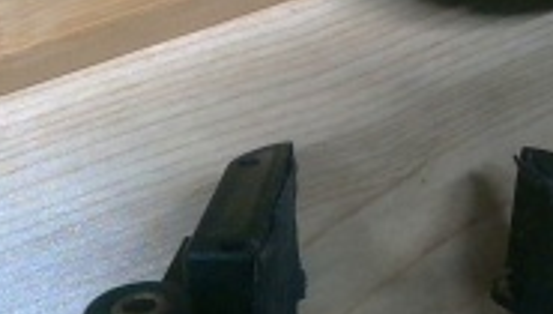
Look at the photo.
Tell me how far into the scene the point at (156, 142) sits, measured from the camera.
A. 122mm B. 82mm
A
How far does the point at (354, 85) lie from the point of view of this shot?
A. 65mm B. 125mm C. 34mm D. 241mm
B
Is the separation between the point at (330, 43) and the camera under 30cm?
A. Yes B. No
A
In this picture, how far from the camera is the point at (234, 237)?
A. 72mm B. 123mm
A
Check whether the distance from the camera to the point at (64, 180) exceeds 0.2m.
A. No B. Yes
A
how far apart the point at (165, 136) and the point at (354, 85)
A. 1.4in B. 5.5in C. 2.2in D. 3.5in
A
